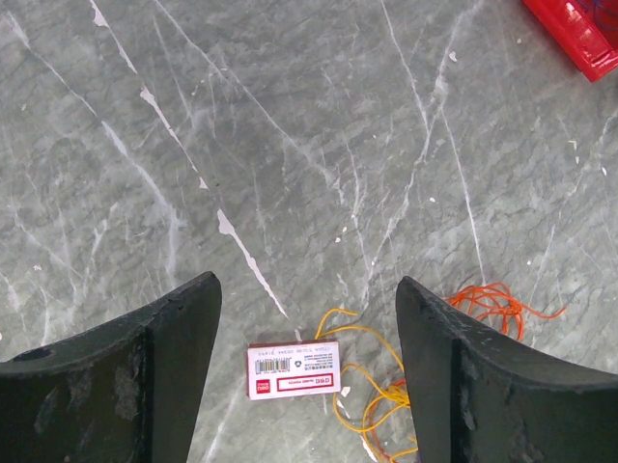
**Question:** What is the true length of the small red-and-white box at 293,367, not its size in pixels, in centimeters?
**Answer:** 6.9cm

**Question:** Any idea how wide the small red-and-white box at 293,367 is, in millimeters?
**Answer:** 39mm

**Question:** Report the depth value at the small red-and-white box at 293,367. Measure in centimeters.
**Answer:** 31.2cm

